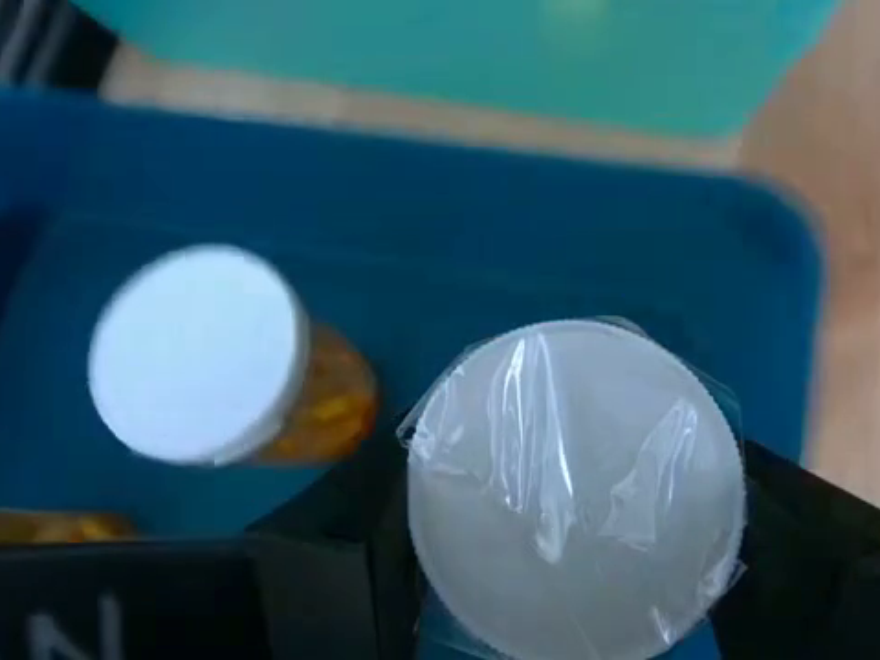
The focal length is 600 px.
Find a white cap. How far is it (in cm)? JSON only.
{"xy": [200, 338], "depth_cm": 12.5}
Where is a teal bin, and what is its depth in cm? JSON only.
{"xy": [664, 66], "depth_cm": 16.8}
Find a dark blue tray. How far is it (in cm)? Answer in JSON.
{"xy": [440, 244], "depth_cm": 18.2}
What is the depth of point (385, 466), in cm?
8.0
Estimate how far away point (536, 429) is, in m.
0.09
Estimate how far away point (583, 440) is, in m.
0.09
